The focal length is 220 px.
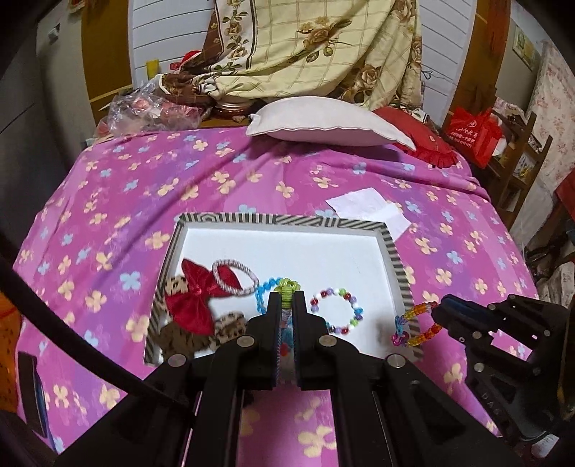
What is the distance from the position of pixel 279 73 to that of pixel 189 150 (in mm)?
508

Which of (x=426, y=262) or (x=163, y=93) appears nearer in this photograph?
(x=426, y=262)

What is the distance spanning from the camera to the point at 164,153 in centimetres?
48.4

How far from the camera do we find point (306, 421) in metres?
0.188

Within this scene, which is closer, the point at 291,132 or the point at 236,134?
the point at 291,132

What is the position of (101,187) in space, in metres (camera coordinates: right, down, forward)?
(-0.458, -0.131, 0.386)

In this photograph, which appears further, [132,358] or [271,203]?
[271,203]

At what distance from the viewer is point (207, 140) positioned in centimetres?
52.5

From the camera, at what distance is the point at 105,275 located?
25.9cm

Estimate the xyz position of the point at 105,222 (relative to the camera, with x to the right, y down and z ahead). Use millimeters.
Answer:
(-366, -38, 332)

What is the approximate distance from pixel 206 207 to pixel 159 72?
0.934 m

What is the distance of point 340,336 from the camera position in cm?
25.7

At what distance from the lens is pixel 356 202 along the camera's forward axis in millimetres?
421

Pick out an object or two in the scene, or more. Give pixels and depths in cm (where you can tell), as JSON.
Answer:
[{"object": "red bow", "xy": [192, 300], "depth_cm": 23.1}, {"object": "pale pillow", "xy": [323, 122], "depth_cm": 43.0}, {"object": "striped tray", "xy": [288, 219], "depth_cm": 33.1}, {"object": "silver bangle", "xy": [235, 278]}]

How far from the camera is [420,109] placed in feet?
2.744

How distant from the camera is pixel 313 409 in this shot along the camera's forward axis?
0.199m

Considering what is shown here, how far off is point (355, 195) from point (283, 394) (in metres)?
0.382

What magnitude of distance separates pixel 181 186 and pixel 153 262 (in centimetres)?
15.6
